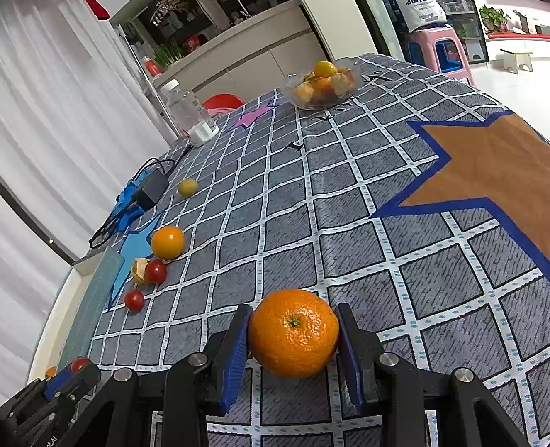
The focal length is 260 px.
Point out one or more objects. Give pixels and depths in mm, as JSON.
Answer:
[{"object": "pebbled orange", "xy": [293, 332], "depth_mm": 90}]

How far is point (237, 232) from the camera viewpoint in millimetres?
219

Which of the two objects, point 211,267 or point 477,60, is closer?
point 211,267

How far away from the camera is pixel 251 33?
1207 mm

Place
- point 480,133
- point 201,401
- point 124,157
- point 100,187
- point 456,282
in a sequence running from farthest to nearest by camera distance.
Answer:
point 124,157 > point 100,187 > point 480,133 > point 456,282 > point 201,401

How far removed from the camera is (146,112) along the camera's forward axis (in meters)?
1.408

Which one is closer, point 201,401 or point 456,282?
point 201,401

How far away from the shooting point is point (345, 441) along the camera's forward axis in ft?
0.248

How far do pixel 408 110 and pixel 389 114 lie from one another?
0.022 metres

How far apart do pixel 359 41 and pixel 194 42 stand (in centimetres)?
128.8

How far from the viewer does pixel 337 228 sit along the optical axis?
0.542ft

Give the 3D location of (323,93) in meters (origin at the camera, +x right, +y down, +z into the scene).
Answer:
(0.062, -0.178, 0.312)

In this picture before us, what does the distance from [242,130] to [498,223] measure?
1.367ft

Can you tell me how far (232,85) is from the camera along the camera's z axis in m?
1.425

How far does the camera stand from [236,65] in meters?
1.343

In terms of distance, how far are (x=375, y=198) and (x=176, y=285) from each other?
182mm

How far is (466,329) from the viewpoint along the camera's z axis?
3.25 inches

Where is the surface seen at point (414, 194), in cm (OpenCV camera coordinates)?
(9.1, -2.0, 15.0)
